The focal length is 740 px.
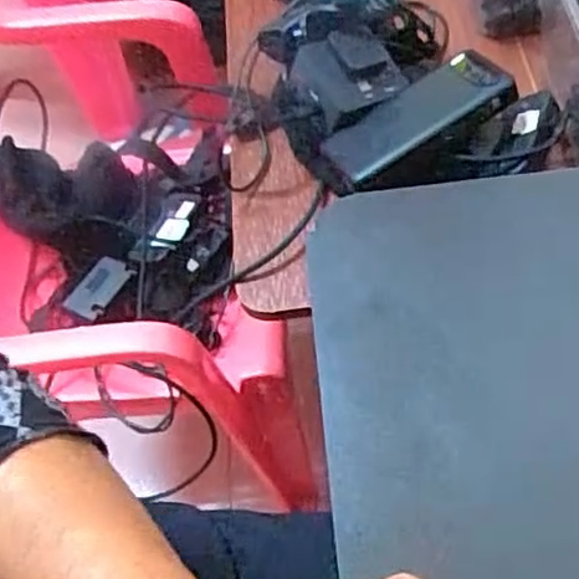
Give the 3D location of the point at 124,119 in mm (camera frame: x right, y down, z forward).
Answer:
(-297, -318, 1461)

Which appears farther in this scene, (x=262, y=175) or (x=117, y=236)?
(x=117, y=236)

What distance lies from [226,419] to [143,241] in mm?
219

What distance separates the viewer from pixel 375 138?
60.0 cm

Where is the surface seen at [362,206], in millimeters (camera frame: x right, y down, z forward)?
(36, -39, 352)

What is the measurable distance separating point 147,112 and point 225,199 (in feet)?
1.86

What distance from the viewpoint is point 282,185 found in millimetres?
658

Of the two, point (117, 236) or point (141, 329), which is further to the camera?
point (117, 236)

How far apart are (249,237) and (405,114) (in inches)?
6.44

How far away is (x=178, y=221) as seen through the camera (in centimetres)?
86.2

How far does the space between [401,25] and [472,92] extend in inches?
5.69

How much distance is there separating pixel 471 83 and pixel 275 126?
18.1 centimetres

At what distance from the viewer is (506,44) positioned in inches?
28.50

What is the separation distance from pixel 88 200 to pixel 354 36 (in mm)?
379

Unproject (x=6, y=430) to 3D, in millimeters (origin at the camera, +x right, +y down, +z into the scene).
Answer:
(-102, 52, 297)

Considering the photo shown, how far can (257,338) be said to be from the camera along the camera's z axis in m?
0.83

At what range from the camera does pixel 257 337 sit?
32.87 inches

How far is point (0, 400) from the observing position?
1.012 ft

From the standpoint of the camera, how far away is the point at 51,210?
0.87 metres

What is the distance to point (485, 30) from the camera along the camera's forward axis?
0.74 metres
